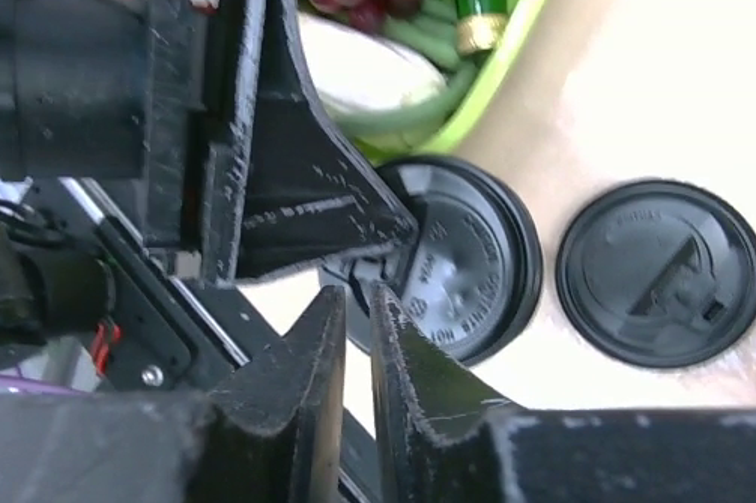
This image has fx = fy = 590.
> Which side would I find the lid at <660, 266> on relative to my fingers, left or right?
right
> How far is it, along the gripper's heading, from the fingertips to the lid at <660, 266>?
around 3.5 inches
